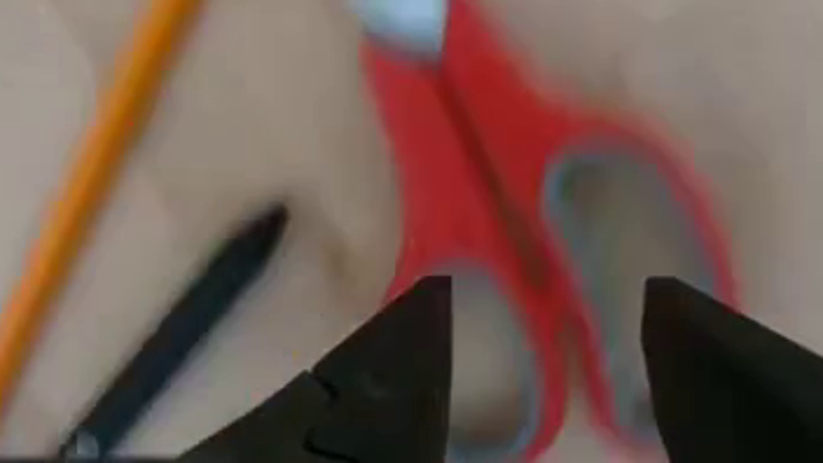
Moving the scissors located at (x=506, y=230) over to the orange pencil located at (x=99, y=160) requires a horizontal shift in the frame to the left.
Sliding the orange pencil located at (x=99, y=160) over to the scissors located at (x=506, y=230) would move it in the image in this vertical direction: down.
